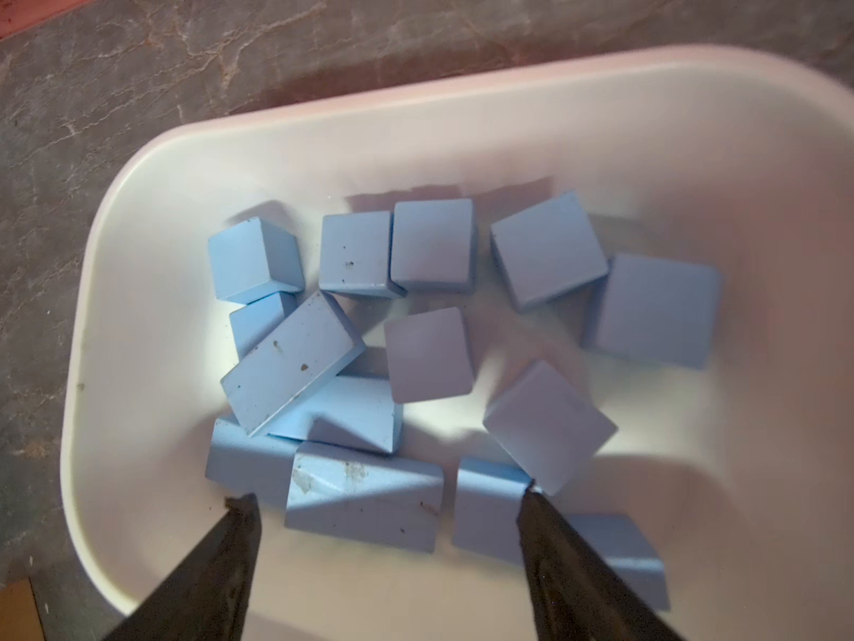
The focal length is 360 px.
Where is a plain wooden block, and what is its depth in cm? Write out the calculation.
Location: (542, 419)
Edge pixels: (513, 459), (579, 393)
Size in the image = √((579 - 513)² + (459 - 393)²) = 93 px
Physical size ≈ 3.0 cm
Distance = focal length × physical size / size in the image = 360 × 3.0 / 93 = 11.6 cm
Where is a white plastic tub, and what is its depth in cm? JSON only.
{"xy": [727, 161], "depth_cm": 10.1}
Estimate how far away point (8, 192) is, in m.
0.275
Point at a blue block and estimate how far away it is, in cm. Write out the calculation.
Location: (361, 497)
Edge pixels: (291, 483), (439, 510)
Size in the image = √((439 - 291)² + (510 - 483)²) = 150 px
Physical size ≈ 6.0 cm
Distance = focal length × physical size / size in the image = 360 × 6.0 / 150 = 14.4 cm
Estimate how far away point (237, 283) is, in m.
0.163
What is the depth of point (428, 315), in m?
0.134
